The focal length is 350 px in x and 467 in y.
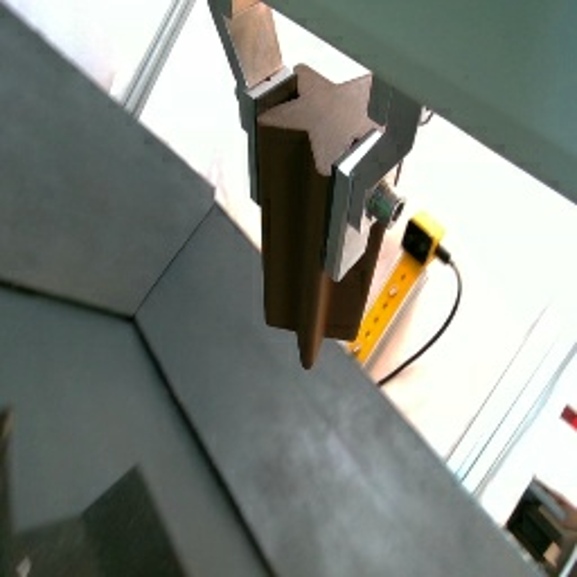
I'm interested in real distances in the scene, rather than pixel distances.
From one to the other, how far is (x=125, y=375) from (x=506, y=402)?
1.466 ft

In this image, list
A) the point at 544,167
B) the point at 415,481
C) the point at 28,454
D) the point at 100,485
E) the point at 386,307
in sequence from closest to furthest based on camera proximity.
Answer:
the point at 544,167
the point at 28,454
the point at 100,485
the point at 415,481
the point at 386,307

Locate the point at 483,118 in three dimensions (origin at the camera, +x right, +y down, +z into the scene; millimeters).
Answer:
(38, -24, 66)

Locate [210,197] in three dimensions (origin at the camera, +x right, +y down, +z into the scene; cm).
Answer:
(-12.2, -12.1, 60.7)

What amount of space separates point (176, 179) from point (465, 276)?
1.443ft

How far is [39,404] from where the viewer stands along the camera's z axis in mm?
274

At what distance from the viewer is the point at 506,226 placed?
1.623 ft

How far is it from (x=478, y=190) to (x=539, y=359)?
7.79 inches

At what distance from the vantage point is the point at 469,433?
437 millimetres

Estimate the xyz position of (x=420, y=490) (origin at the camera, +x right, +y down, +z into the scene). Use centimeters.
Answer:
(14.6, 15.7, 36.8)

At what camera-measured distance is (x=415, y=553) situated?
33.3 centimetres

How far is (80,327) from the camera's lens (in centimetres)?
37.7

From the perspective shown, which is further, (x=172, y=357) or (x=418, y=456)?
(x=172, y=357)

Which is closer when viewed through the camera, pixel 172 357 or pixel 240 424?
pixel 240 424

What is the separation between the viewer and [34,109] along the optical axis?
0.36m

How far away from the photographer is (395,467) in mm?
379

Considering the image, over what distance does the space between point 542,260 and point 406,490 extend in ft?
1.00

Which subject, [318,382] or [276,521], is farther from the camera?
[318,382]

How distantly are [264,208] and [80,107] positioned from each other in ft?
1.25

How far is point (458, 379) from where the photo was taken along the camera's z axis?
480 millimetres

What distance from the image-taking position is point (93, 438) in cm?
28.8

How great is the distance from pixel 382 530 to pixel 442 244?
12.68 inches

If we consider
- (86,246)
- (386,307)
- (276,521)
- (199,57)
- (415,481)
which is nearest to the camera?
(276,521)
